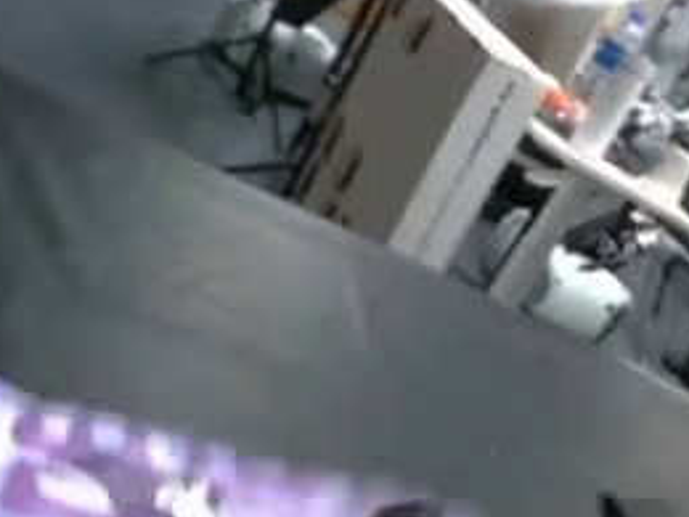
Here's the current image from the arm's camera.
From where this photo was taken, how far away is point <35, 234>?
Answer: 438 mm
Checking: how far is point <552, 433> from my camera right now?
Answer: 525 mm
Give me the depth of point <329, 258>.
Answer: 574 mm
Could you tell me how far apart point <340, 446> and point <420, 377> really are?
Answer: 106 mm
